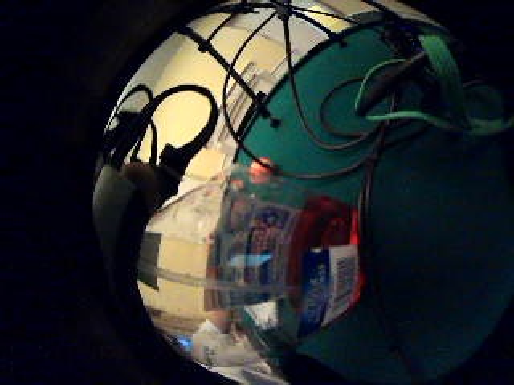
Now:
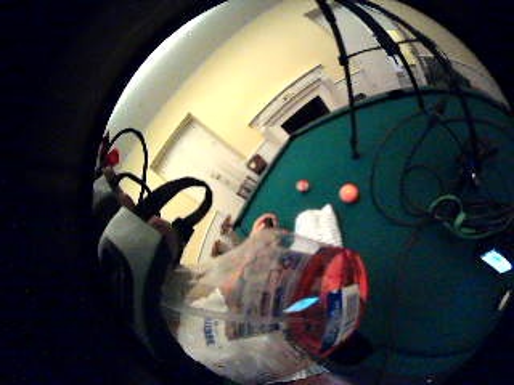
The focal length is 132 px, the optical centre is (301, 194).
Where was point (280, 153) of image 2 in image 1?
[233, 161]
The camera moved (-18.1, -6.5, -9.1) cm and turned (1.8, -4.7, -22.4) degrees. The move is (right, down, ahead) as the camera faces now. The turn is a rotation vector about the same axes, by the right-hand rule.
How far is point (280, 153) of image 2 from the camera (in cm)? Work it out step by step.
In image 1: (233, 161)
Lens distortion: too large to triangulate
Depth by eye ~ 123.8 cm
